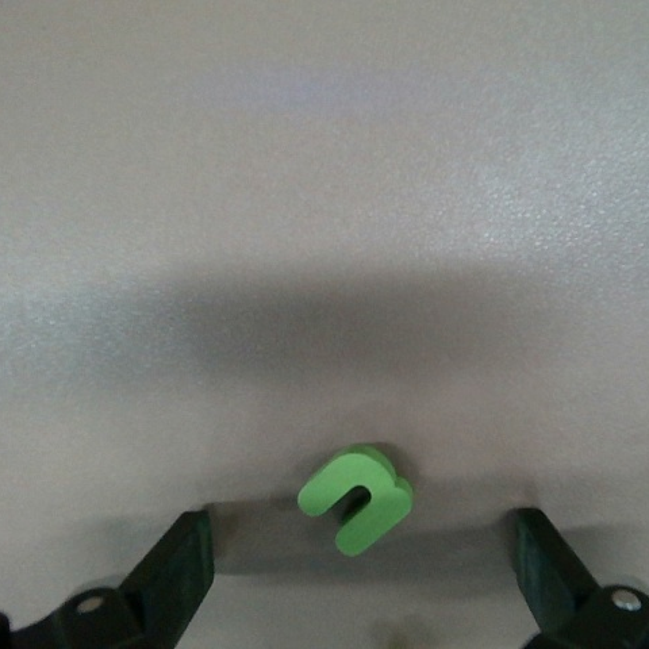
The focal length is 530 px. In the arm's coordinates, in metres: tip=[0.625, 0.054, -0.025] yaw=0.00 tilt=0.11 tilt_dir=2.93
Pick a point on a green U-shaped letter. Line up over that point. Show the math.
Green U-shaped letter: pixel (383, 499)
Spot straight below the gripper: (366, 517)
Gap right in the image ≈ 0.009 m
Gap up in the image ≈ 0.018 m
Image right, in the arm's axes = (cos(yaw), sin(yaw)) = (cos(0.00), sin(0.00)) = (1.000, 0.000)
Image up, in the arm's axes = (-sin(yaw), cos(yaw)) = (0.000, 1.000)
Move = gap right × image right + gap up × image up = 0.009 × (1.000, 0.000) + 0.018 × (0.000, 1.000) = (0.009, 0.018) m
New position = tip + move = (0.625, 0.054) + (0.009, 0.018) = (0.634, 0.072) m
Distance to move = √(0.009² + 0.018²) = 0.02012 m
Lined up before moving (within 0.02 m)? 0.02012 ≥ 0.02, so no
